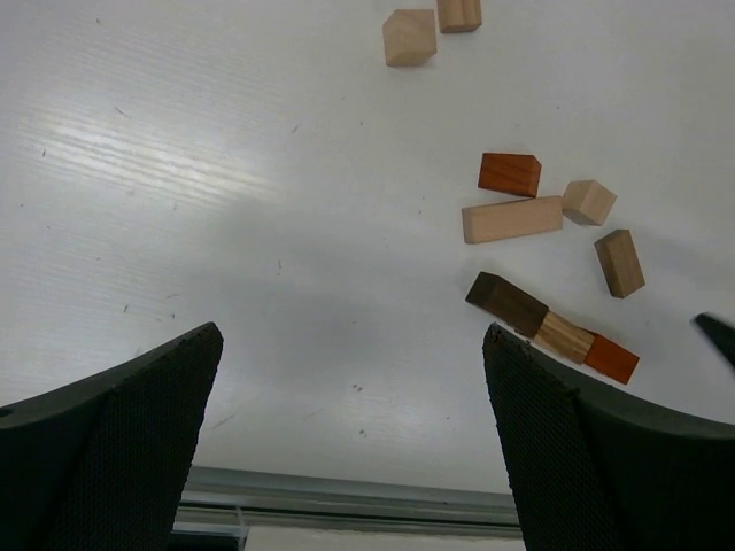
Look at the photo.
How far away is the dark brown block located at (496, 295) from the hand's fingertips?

Something like 244 millimetres.

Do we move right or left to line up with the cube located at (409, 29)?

I'd say right.

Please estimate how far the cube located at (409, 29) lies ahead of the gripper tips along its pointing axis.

Approximately 254 millimetres.

